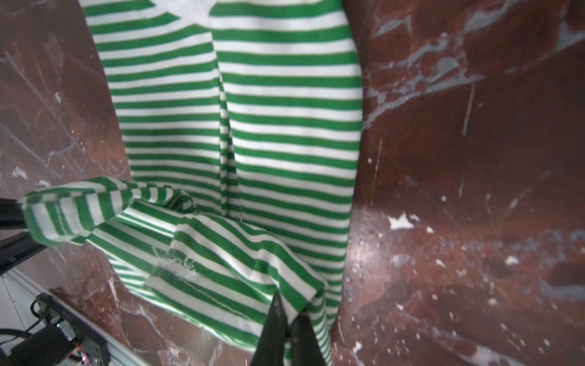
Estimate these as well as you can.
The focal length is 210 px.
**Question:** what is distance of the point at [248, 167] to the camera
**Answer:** It's roughly 130 mm from the lens.

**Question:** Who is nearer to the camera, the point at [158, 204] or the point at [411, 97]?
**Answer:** The point at [411, 97] is nearer.

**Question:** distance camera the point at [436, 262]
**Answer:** Maybe 116 mm.

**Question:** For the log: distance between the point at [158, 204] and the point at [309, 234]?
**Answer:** Roughly 96 mm.

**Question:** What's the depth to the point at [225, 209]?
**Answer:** Somewhere near 153 mm.

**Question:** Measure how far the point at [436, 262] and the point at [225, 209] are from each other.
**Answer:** They're about 136 mm apart.

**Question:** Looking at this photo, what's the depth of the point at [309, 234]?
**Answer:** Roughly 131 mm from the viewpoint.

